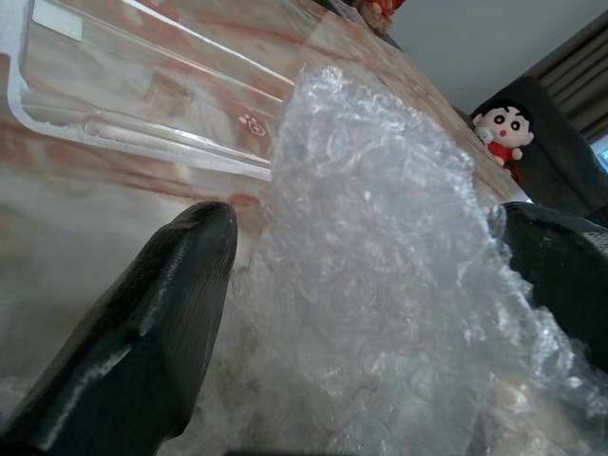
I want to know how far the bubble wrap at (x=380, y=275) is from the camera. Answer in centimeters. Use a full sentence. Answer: The bubble wrap at (x=380, y=275) lies at roughly 8.3 cm from the camera.
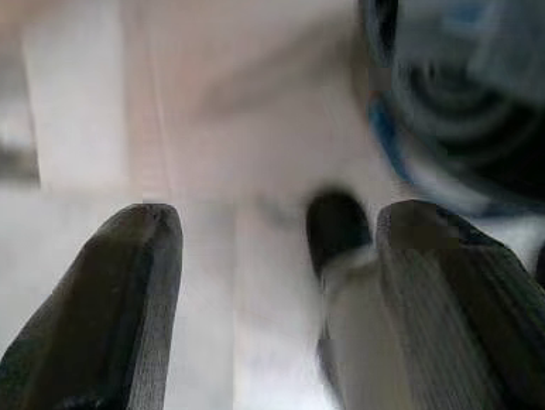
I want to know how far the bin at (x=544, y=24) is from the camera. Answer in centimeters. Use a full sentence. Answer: The bin at (x=544, y=24) lies at roughly 57.3 cm from the camera.
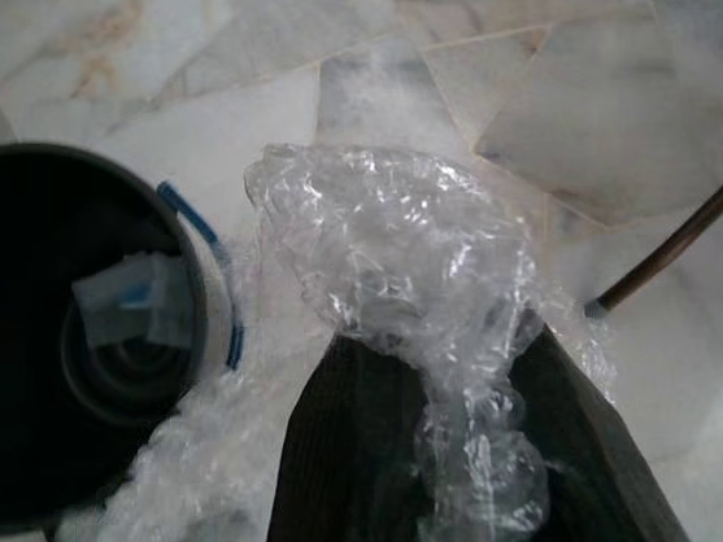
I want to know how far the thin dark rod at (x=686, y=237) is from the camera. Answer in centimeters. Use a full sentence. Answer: The thin dark rod at (x=686, y=237) lies at roughly 58.6 cm from the camera.
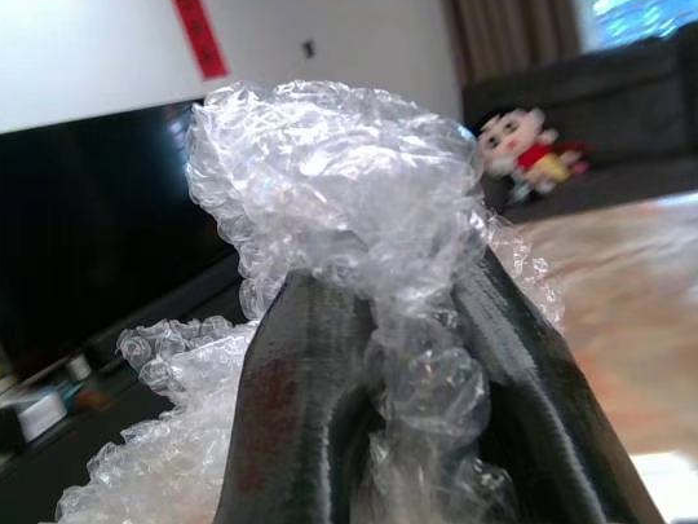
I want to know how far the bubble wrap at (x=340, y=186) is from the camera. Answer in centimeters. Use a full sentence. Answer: The bubble wrap at (x=340, y=186) lies at roughly 7.3 cm from the camera.
